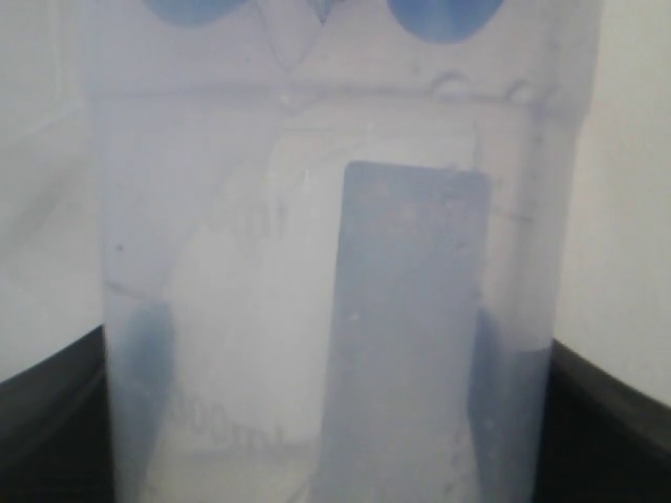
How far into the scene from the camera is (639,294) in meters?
0.182

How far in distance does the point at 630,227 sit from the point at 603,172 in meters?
0.038

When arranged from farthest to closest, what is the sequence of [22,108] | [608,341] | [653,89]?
[22,108], [653,89], [608,341]

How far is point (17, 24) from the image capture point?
0.459 meters

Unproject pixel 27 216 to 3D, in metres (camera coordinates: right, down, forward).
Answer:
(-0.250, -0.010, 0.427)

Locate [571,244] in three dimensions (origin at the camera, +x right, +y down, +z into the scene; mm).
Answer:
(99, 7, 215)

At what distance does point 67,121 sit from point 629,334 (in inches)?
18.66

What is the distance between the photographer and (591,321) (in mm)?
186

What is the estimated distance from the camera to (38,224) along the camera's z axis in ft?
1.419

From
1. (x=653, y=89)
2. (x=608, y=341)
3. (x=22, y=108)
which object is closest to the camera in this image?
(x=608, y=341)

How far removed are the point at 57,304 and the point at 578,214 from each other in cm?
39.5

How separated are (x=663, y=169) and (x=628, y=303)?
69 millimetres

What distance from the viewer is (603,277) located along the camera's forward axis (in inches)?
7.70

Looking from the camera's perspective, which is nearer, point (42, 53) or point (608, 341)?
point (608, 341)

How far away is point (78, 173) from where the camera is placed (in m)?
0.471

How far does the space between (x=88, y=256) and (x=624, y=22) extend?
0.440m

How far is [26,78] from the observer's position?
17.88 inches

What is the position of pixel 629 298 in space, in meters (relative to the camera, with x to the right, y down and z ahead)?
(0.104, 0.025, 0.183)

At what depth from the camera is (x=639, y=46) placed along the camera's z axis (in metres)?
0.282

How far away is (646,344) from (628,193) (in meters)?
0.073

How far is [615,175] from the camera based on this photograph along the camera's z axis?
22.6 centimetres

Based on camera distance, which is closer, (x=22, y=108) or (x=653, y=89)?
(x=653, y=89)
